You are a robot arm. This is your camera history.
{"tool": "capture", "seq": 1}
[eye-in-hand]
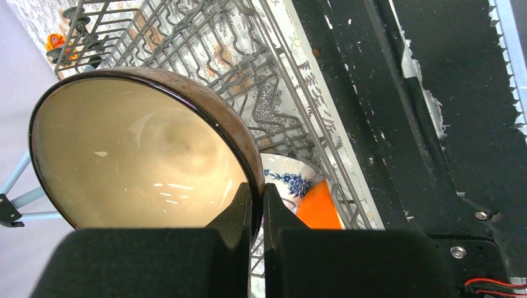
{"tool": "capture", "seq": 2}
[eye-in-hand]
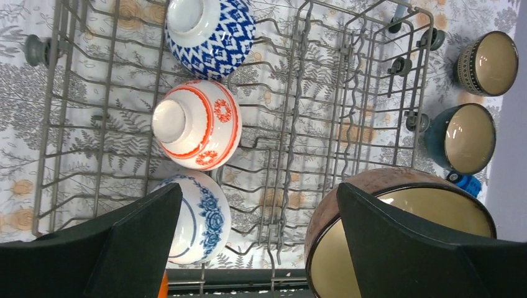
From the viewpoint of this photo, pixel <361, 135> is 44.9 cm away.
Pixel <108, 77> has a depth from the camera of 33.3 cm.
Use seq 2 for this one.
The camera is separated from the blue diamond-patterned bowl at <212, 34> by 28.4 cm.
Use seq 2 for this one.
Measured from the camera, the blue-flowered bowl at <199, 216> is 29.0 cm away.
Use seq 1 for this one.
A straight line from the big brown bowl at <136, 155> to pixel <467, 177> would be 29.8 cm long.
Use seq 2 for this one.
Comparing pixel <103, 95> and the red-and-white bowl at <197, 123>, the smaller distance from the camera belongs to the red-and-white bowl at <197, 123>.
